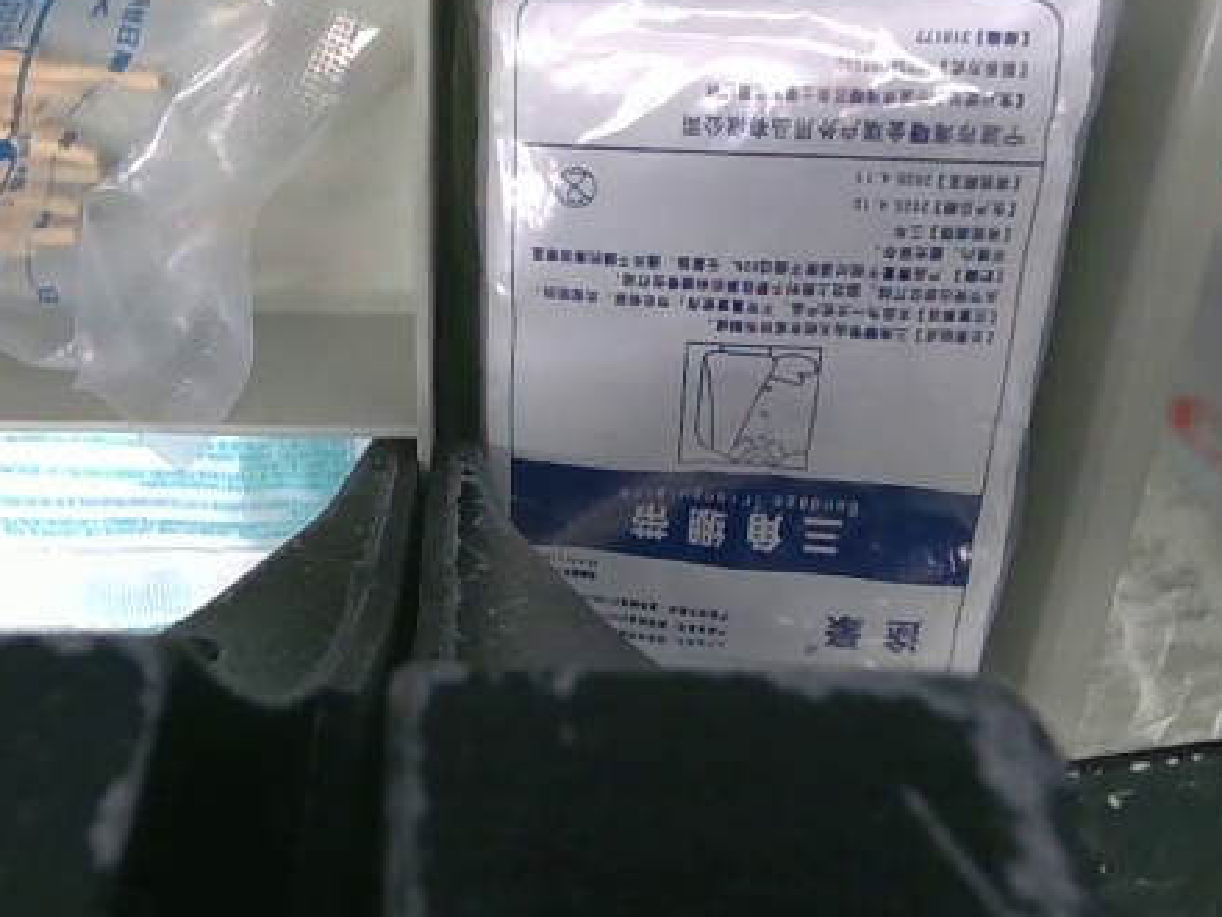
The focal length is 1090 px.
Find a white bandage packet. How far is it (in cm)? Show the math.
Location: (781, 176)
Opposite edges: (484, 309), (1048, 309)
Size in the image = 1048 - 484 = 564 px
Physical size ≈ 6.2 cm
Distance = focal length * physical size / size in the image = 1090 * 6.2 / 564 = 12.0 cm
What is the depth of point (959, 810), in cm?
3.1
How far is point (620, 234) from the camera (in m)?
0.120
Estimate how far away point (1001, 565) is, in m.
0.129
